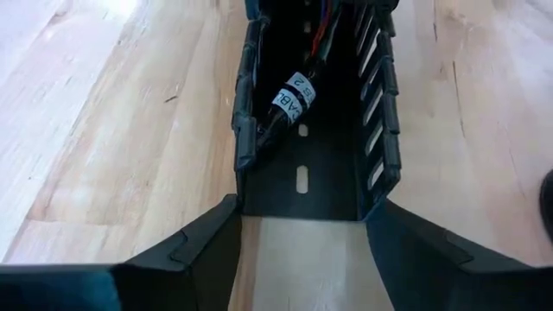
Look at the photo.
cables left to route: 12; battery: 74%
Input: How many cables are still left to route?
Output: There are 12 cables left to route.
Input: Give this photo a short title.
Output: Labelled cable in a black duct
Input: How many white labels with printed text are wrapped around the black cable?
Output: One
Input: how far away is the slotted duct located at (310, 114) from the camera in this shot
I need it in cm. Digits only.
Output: 12.7
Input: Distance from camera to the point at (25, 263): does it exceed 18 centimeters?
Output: no
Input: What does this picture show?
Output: A black slotted plastic channel lies on a light wooden surface with a labelled black cable inside it, and dark gripper fingers reach in from the bottom of the view.
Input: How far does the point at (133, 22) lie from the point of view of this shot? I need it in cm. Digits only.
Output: 16.2
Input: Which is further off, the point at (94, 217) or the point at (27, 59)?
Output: point at (27, 59)
